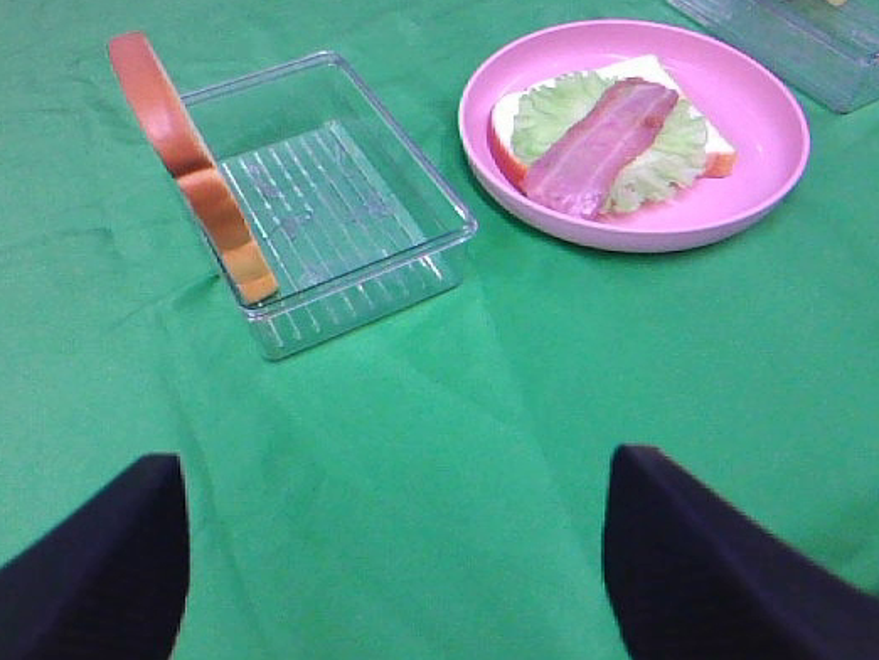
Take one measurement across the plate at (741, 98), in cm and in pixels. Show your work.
Actual span ≈ 20.7 cm
Opposite edges: (460, 135), (809, 135)
Span in the image = 809 − 460 = 349 px
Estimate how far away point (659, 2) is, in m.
0.66
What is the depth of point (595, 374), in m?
0.43
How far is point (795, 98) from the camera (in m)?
0.57
